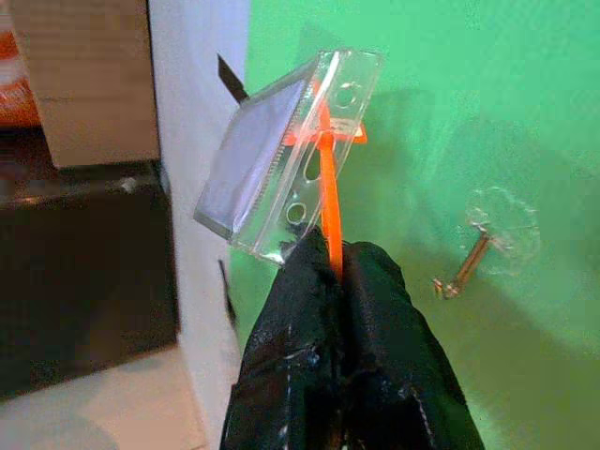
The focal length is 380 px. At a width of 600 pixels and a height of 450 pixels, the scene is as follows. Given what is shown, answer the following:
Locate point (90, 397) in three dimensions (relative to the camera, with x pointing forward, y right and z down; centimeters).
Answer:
(87.9, -48.4, 41.0)

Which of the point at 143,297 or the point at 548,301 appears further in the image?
the point at 143,297

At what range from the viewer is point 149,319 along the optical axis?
0.860 metres

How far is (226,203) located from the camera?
5.51 inches

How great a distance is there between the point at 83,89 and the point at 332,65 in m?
0.566

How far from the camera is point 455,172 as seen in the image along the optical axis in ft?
0.406

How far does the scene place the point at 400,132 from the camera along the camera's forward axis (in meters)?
0.142

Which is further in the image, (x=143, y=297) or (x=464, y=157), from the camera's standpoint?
(x=143, y=297)

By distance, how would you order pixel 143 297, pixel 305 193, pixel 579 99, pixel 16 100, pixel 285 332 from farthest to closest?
pixel 143 297
pixel 16 100
pixel 305 193
pixel 579 99
pixel 285 332

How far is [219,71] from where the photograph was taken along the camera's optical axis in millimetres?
320

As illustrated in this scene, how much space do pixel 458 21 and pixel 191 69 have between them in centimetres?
34.2

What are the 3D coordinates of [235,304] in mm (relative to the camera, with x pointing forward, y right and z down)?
(399, -66, 87)

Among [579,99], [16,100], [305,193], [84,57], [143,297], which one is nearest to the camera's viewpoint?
[579,99]

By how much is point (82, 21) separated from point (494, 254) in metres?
0.590

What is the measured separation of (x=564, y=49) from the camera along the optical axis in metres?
0.090

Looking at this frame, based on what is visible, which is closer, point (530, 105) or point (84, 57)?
point (530, 105)

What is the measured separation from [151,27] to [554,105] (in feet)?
1.872

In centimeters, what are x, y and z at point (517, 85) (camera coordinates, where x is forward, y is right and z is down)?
(10.1, 5.9, -3.7)

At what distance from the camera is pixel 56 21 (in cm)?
49.2

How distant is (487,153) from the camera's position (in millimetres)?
113

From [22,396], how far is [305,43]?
41.53 inches

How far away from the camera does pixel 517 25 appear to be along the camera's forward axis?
99 mm

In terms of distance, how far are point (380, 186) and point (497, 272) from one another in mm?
58
